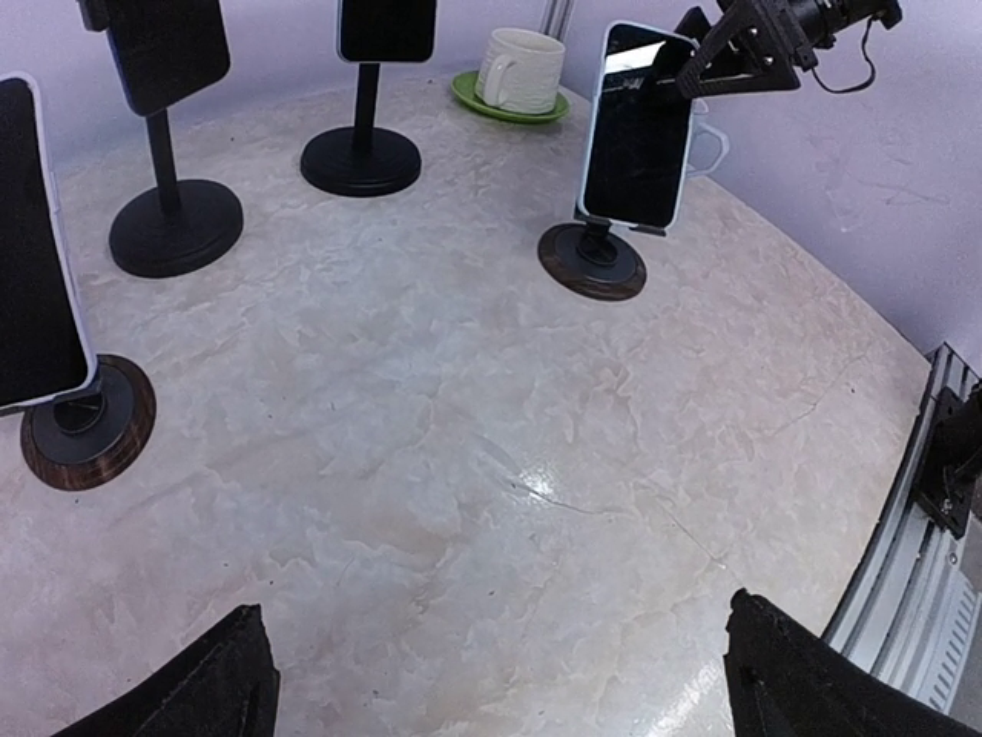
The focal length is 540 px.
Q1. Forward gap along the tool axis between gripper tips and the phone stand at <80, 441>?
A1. 136 millimeters

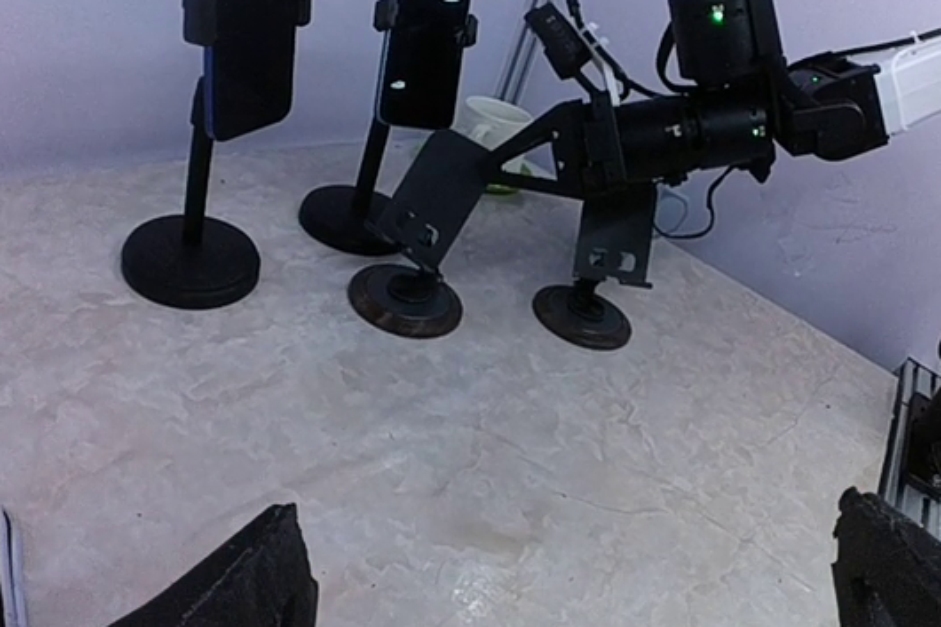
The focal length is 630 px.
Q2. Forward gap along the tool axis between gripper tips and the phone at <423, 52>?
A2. 421 millimeters

